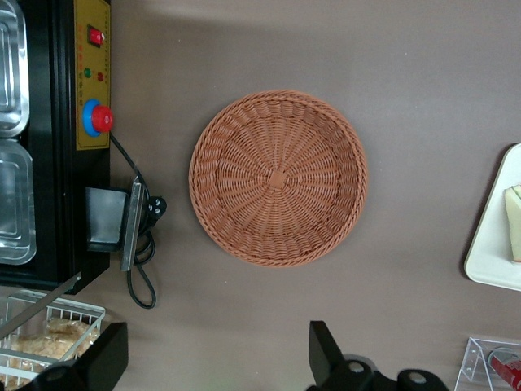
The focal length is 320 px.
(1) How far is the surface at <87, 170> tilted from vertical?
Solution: 1 deg.
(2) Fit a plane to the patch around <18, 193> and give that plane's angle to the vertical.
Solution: 80 deg.
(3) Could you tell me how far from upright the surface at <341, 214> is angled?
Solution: 33 deg.
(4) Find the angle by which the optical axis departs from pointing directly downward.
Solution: 11 deg.
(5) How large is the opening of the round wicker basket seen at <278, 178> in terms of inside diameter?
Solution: 0.27m.
